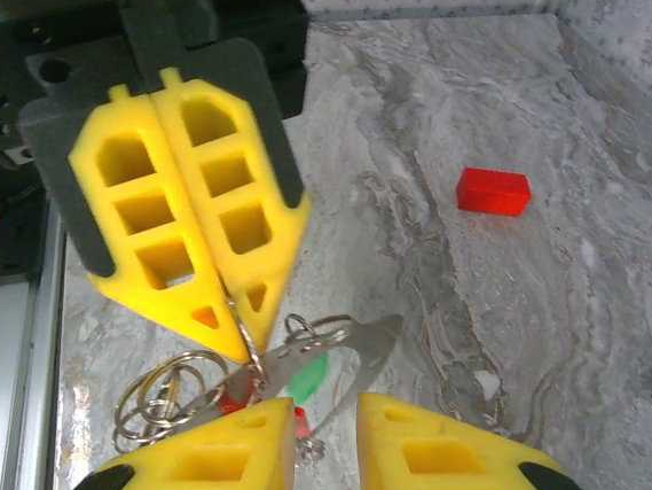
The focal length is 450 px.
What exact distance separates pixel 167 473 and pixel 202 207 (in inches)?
2.08

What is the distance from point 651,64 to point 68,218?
0.769 m

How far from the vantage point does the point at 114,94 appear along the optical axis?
0.092m

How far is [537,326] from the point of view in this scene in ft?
1.187

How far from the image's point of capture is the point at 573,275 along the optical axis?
397 millimetres

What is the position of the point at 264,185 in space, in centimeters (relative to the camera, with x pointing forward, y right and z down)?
(10.0, -1.4, -1.3)

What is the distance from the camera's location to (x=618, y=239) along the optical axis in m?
0.431

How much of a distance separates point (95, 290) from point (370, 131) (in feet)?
1.030

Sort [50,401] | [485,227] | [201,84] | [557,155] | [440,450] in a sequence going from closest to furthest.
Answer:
1. [440,450]
2. [201,84]
3. [50,401]
4. [485,227]
5. [557,155]

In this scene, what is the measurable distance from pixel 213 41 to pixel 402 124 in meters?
0.429

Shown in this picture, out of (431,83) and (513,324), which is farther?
(431,83)

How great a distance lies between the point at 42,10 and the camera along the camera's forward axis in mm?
91

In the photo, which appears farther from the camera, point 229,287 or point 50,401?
point 50,401

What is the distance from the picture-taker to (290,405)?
0.085m

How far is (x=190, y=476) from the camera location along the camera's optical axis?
0.070 m

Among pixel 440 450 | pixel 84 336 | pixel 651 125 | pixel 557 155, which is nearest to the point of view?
pixel 440 450

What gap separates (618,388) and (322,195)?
0.938 feet

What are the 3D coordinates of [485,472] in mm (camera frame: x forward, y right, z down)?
(62, 22, 32)

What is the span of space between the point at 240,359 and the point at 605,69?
72.7 cm

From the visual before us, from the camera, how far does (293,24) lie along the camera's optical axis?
13.2cm

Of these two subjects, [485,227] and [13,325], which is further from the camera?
[485,227]

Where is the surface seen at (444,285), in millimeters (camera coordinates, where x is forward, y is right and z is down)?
(376, 99, 34)

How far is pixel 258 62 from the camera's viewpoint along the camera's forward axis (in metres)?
0.100
